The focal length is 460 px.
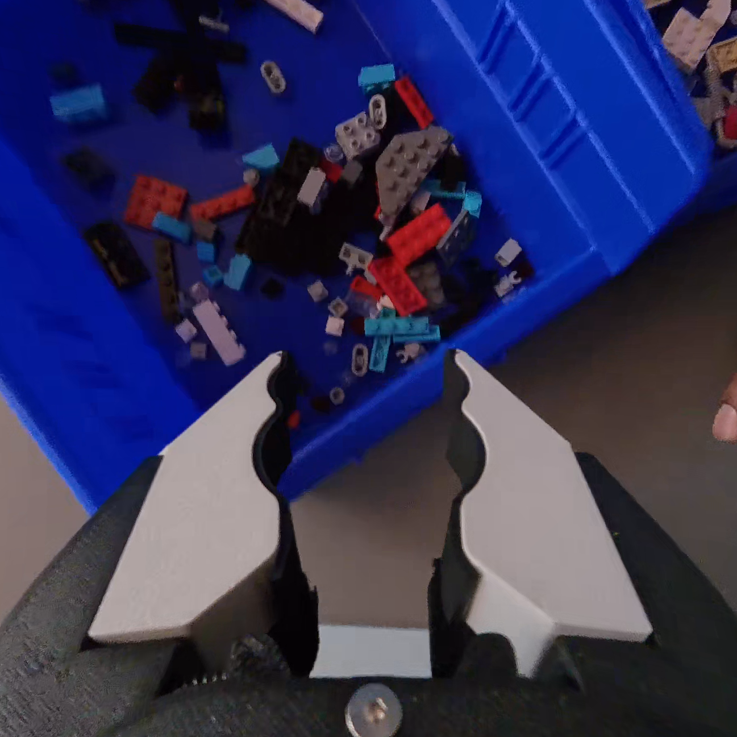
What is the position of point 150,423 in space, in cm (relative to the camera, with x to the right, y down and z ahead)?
(-8.8, 2.3, 18.4)

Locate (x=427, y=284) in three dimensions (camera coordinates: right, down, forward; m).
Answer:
(0.030, -0.041, 0.236)

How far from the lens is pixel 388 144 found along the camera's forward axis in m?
0.232

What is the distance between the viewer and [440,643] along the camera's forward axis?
226mm

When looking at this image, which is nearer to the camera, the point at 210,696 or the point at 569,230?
the point at 210,696

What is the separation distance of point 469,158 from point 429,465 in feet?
0.515

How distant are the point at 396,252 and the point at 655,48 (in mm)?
118

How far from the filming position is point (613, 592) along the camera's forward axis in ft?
0.210

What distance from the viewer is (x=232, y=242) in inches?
9.37

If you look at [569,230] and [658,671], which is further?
[569,230]

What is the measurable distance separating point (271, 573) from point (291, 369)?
2.94 inches

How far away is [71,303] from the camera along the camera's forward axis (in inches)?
7.46

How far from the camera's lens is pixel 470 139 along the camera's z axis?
0.229 metres

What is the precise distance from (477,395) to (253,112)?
20.7 centimetres

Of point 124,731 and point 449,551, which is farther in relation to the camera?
point 449,551

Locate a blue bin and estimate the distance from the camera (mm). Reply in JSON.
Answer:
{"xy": [566, 141], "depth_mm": 182}

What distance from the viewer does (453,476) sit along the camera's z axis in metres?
0.238

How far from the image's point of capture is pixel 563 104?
17.6cm
